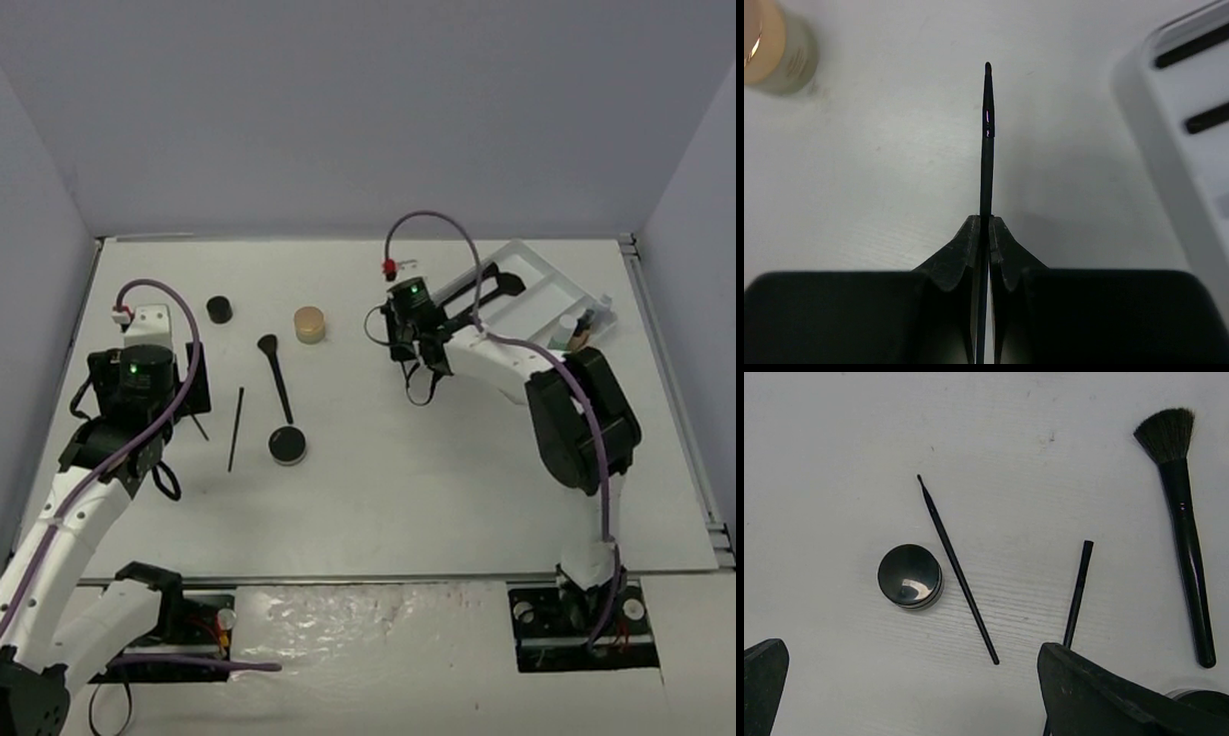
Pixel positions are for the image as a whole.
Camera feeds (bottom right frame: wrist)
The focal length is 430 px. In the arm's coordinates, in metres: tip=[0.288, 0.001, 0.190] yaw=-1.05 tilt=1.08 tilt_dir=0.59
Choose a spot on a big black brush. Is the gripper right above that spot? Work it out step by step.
Big black brush: at (1183, 533)
Going straight down, the gripper lands at: (948, 668)
Error right in the image ≈ 0.170 m
Error up in the image ≈ 0.095 m
Image right, in the arm's axes = (cos(yaw), sin(yaw)) = (cos(-1.05), sin(-1.05)) = (0.498, -0.867)
Image up, in the arm's axes = (-sin(yaw), cos(yaw)) = (0.867, 0.498)
Move = error right · image right + error up · image up = 0.170 · (0.498, -0.867) + 0.095 · (0.867, 0.498) = (0.167, -0.100) m
Goal = tip + move = (0.288, 0.001) + (0.167, -0.100) = (0.455, -0.099) m
Distance to move = √(0.167² + (-0.100)²) = 0.195 m
Lined up (within 0.02 m)? 0.195 ≥ 0.02, so no
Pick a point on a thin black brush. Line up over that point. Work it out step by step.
Thin black brush: at (957, 567)
Going straight down, the gripper lands at: (948, 668)
Error right in the image ≈ 0.006 m
Error up in the image ≈ 0.077 m
Image right, in the arm's axes = (cos(yaw), sin(yaw)) = (cos(-1.05), sin(-1.05)) = (0.498, -0.867)
Image up, in the arm's axes = (-sin(yaw), cos(yaw)) = (0.867, 0.498)
Move = error right · image right + error up · image up = 0.006 · (0.498, -0.867) + 0.077 · (0.867, 0.498) = (0.070, 0.033) m
Goal = tip + move = (0.288, 0.001) + (0.070, 0.033) = (0.358, 0.034) m
Distance to move = √(0.070² + 0.033²) = 0.077 m
Lined up before moving (within 0.02 m)? 0.077 ≥ 0.02, so no
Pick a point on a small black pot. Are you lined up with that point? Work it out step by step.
Small black pot: at (912, 575)
Going straight down, the gripper lands at: (948, 668)
Error right in the image ≈ -0.024 m
Error up in the image ≈ 0.065 m
Image right, in the arm's axes = (cos(yaw), sin(yaw)) = (cos(-1.05), sin(-1.05)) = (0.498, -0.867)
Image up, in the arm's axes = (-sin(yaw), cos(yaw)) = (0.867, 0.498)
Move = error right · image right + error up · image up = -0.024 · (0.498, -0.867) + 0.065 · (0.867, 0.498) = (0.044, 0.053) m
Goal = tip + move = (0.288, 0.001) + (0.044, 0.053) = (0.332, 0.054) m
Distance to move = √(0.044² + 0.053²) = 0.069 m
Lined up (within 0.02 m)? 0.069 ≥ 0.02, so no
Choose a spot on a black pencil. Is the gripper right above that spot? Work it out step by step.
Black pencil: at (1072, 623)
Going straight down, the gripper lands at: (948, 668)
Error right in the image ≈ 0.090 m
Error up in the image ≈ 0.032 m
Image right, in the arm's axes = (cos(yaw), sin(yaw)) = (cos(-1.05), sin(-1.05)) = (0.498, -0.867)
Image up, in the arm's axes = (-sin(yaw), cos(yaw)) = (0.867, 0.498)
Move = error right · image right + error up · image up = 0.090 · (0.498, -0.867) + 0.032 · (0.867, 0.498) = (0.073, -0.062) m
Goal = tip + move = (0.288, 0.001) + (0.073, -0.062) = (0.361, -0.061) m
Distance to move = √(0.073² + (-0.062)²) = 0.096 m
Lined up (within 0.02 m)? 0.096 ≥ 0.02, so no
